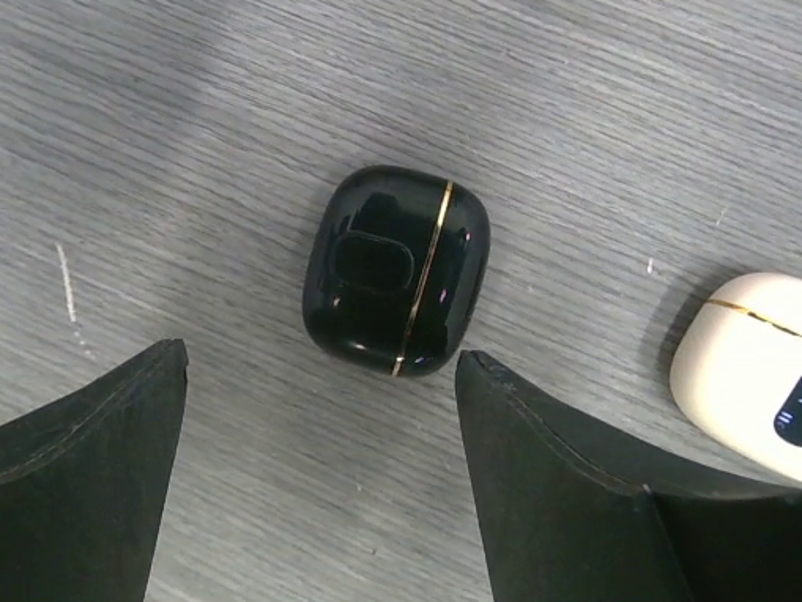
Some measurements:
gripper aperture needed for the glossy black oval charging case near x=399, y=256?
0.043 m
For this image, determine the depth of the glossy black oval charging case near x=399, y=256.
0.151 m
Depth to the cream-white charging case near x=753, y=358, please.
0.144 m
